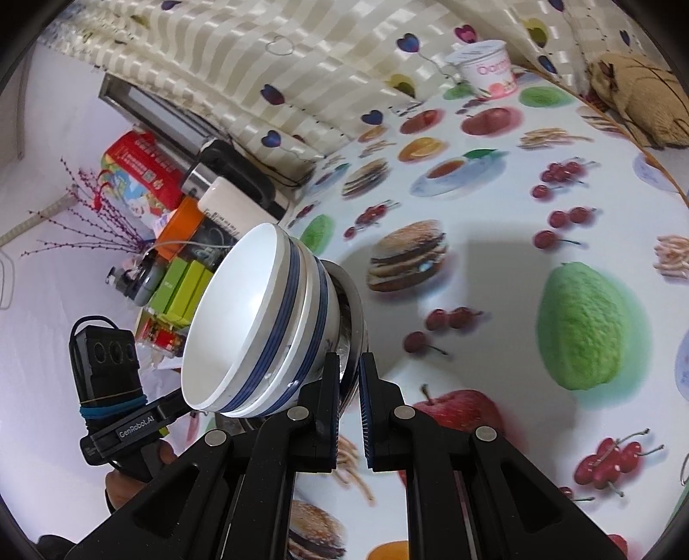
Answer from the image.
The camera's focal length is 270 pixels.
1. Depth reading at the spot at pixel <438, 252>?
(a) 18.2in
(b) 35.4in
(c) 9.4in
c
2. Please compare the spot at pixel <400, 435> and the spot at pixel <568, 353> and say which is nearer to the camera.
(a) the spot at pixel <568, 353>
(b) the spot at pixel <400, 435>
b
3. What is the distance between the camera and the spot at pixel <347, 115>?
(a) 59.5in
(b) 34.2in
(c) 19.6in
c
